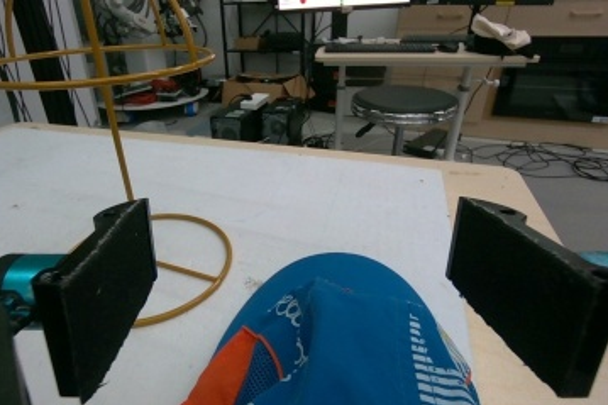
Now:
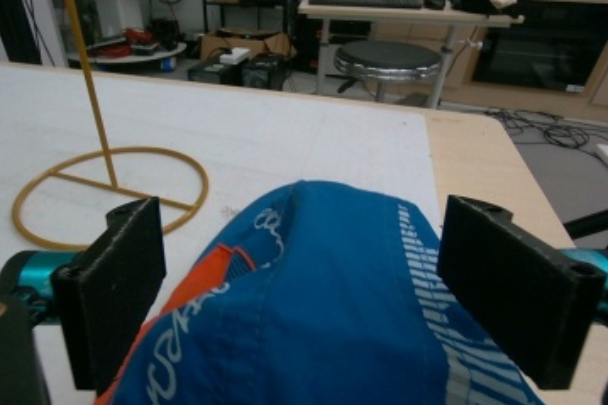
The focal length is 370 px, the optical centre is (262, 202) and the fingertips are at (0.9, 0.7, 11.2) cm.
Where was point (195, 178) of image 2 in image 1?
[219, 247]
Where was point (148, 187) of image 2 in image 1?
[175, 257]
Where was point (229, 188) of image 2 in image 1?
[252, 257]
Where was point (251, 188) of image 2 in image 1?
[273, 257]
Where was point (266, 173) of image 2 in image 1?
[287, 240]
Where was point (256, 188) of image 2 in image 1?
[278, 257]
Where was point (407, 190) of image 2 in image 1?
[425, 256]
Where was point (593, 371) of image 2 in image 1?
out of view
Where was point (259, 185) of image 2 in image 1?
[281, 253]
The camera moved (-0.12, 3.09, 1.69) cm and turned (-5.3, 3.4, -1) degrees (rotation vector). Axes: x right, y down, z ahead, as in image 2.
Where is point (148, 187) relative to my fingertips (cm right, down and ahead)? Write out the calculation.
Match in image 1: (175, 257)
Lens distortion: small
Without the rotation = (175, 257) rotated by (5.3, -3.4, 1) degrees = (152, 221)
Shift in y = 221 - 187 = 34 px
Pixels from centre = 221 - 202 = 19 px
Depth = (focal length × move down - pixels from centre × move ahead) / shift = (370 × 3.09 - 19 × 1.69) / 34 = (1143.3 - 32.11) / 34 = 1111.19 / 34 = 32.7 cm
Right of the camera = (x - centre x) × depth / focal length = (148 - 262) × 32.7 / 370 = -10.1 cm
Down from the camera = (y - centre y) × depth / focal length = (187 - 202) × 32.7 / 370 = -1.3 cm
Offset = (right, down, depth) - fingertips = (-10.1, -1.3, 32.7) - (0.9, 0.7, 11.2) = (-11.0, -2.0, 21.5) cm
Between the fingers? no
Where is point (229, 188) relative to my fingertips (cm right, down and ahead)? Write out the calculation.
Match in image 1: (252, 257)
Lens distortion: small
Without the rotation = (252, 257) rotated by (5.3, -3.4, 1) degrees = (229, 222)
Shift in y = 222 - 188 = 34 px
Pixels from centre = 222 - 202 = 20 px
Depth = (focal length × move down - pixels from centre × move ahead) / shift = (370 × 3.09 - 20 × 1.69) / 34 = (1143.3 - 33.8) / 34 = 1109.5 / 34 = 32.6 cm
Right of the camera = (x - centre x) × depth / focal length = (229 - 262) × 32.6 / 370 = -2.9 cm
Down from the camera = (y - centre y) × depth / focal length = (188 - 202) × 32.6 / 370 = -1.2 cm
Offset = (right, down, depth) - fingertips = (-2.9, -1.2, 32.6) - (0.9, 0.7, 11.2) = (-3.8, -1.9, 21.4) cm
Between the fingers? no
